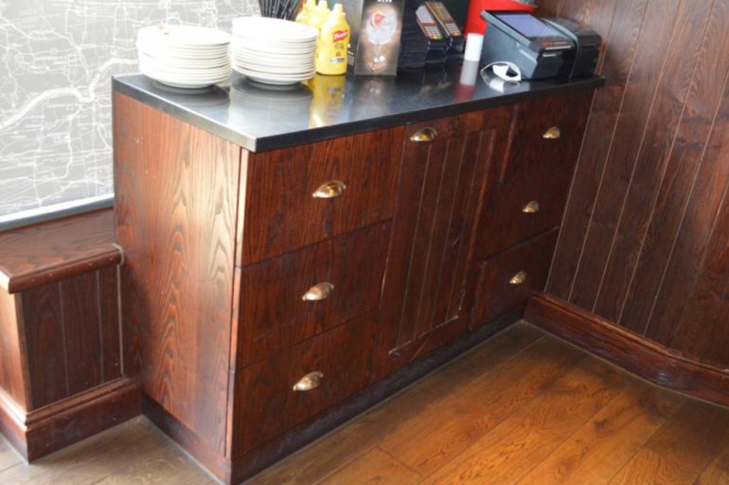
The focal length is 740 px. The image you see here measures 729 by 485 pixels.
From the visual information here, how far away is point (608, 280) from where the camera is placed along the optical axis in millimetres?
2521

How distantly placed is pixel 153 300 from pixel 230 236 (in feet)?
1.27

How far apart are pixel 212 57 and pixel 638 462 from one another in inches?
60.9

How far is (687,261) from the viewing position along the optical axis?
2.32 m

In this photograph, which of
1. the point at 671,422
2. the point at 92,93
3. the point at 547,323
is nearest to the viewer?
the point at 92,93

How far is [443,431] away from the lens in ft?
6.83

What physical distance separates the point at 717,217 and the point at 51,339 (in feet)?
6.20

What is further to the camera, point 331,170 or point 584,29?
point 584,29

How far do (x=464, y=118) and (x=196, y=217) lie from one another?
75cm

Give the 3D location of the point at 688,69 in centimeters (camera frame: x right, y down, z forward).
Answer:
(96, -51, 219)

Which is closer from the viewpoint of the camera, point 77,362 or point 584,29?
point 77,362

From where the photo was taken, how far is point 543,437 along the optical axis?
6.90 feet

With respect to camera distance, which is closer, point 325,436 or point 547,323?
point 325,436

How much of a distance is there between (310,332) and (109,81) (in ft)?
2.74

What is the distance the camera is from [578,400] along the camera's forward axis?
229 cm

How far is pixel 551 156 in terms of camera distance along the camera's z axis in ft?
7.70

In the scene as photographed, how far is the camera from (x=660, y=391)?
240 cm

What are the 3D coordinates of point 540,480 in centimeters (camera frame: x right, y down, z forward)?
(46, 62, 193)

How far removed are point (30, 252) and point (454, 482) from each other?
1178mm

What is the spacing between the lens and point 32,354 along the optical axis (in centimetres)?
173

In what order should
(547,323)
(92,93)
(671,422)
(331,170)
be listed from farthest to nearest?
1. (547,323)
2. (671,422)
3. (92,93)
4. (331,170)

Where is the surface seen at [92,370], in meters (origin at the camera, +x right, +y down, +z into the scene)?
(-0.68, 0.32, 1.88)

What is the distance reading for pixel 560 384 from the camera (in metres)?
2.37
